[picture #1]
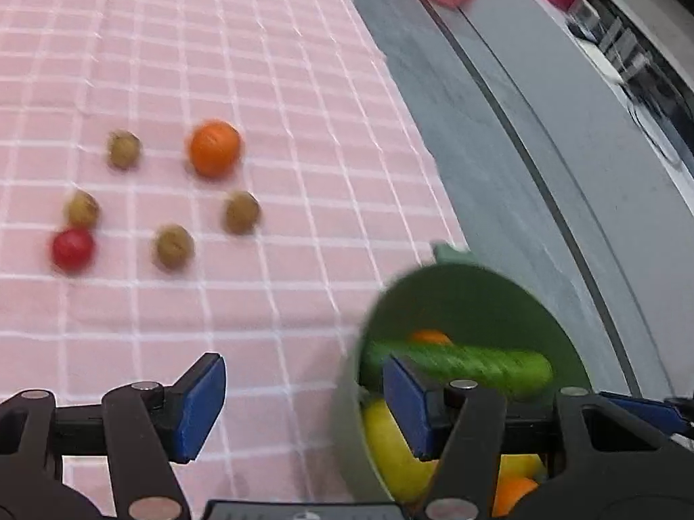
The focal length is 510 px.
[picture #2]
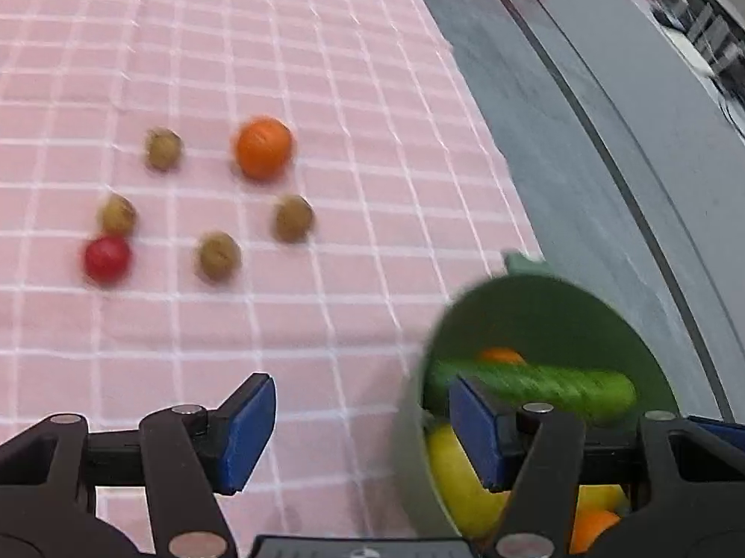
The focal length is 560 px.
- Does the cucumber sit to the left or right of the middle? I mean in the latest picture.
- right
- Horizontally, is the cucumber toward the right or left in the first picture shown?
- right
